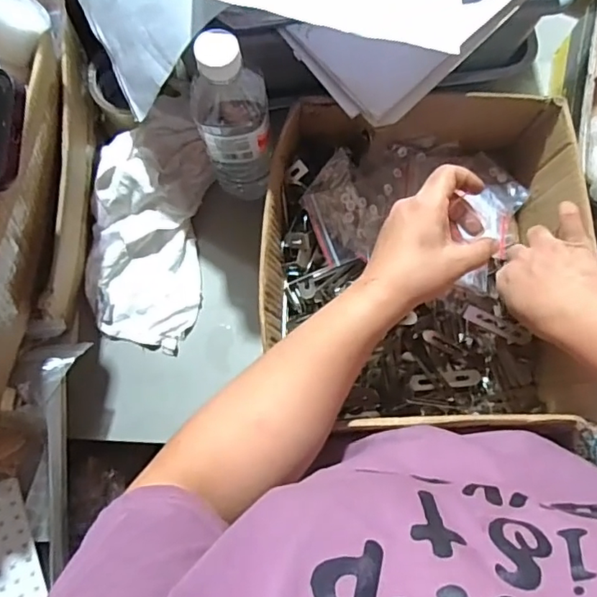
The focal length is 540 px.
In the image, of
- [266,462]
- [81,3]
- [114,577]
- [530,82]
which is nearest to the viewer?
[114,577]

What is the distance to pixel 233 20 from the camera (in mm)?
433

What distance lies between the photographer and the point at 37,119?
435mm

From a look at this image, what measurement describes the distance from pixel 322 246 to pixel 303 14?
0.193 metres

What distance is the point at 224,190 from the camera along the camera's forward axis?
0.579 m

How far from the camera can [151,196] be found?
0.562 meters

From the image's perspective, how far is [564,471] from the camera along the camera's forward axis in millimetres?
367

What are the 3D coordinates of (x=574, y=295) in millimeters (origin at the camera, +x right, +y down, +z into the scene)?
(210, -3, 404)

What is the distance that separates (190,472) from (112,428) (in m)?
0.230

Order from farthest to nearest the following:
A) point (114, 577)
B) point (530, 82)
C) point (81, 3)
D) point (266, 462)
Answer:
1. point (530, 82)
2. point (81, 3)
3. point (266, 462)
4. point (114, 577)

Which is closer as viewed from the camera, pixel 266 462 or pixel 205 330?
pixel 266 462

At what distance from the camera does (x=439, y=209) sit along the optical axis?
397 millimetres

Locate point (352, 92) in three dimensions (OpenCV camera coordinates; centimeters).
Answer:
(4.5, -17.2, 44.2)

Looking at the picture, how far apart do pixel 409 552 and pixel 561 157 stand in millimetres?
390

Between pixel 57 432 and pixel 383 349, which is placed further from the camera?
pixel 383 349

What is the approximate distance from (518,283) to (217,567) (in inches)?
12.90

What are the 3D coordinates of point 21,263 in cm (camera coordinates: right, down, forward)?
(-22.1, -2.8, 43.6)

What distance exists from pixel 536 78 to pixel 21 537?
70.6 centimetres

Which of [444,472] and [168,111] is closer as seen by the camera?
[444,472]

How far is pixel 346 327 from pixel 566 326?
16.6 centimetres

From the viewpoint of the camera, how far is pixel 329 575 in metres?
0.235

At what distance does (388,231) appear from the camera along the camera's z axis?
41.6 centimetres

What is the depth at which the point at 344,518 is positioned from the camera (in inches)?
10.38
